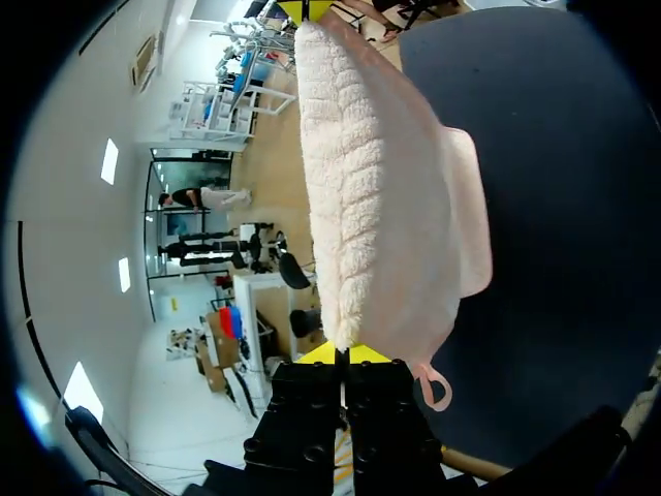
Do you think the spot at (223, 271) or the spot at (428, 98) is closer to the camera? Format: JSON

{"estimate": "spot at (428, 98)"}

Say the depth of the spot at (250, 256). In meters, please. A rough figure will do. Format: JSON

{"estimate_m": 2.5}

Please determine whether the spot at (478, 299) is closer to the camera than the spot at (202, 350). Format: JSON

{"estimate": true}

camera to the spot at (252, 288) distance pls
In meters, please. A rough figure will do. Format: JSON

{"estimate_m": 1.5}

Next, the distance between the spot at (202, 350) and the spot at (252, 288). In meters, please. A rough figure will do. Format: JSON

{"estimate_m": 1.8}

